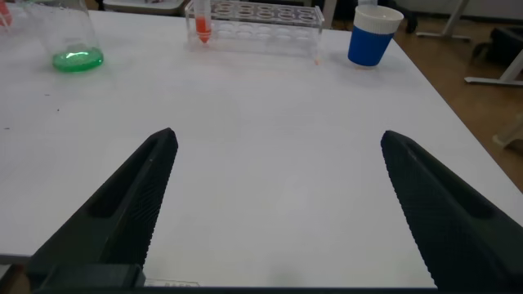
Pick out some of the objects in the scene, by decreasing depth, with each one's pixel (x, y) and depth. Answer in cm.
1. clear test tube rack: [238, 26]; 51.1 cm
2. plastic centrifuge tube: [201, 11]; 44.9 cm
3. blue paper cup: [374, 26]; 42.4 cm

